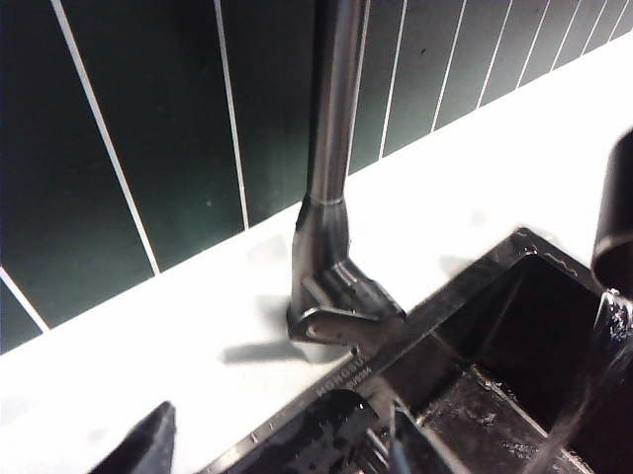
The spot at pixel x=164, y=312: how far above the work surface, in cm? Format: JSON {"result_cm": 2.7}
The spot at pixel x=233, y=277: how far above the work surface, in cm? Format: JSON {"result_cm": 2.4}
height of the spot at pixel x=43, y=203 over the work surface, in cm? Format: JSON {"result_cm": 15.1}
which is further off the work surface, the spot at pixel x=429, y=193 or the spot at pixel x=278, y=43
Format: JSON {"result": "spot at pixel x=278, y=43"}
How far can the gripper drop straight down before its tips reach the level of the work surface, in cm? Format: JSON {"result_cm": 23.2}
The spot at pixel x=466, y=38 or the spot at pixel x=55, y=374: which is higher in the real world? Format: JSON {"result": "spot at pixel x=466, y=38"}
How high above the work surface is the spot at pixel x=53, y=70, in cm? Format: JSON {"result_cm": 21.8}
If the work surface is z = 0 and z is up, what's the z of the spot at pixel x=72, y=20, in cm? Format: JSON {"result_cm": 23.7}
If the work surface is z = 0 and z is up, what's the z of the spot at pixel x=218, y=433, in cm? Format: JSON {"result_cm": 0.0}
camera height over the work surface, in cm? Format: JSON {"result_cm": 32.8}
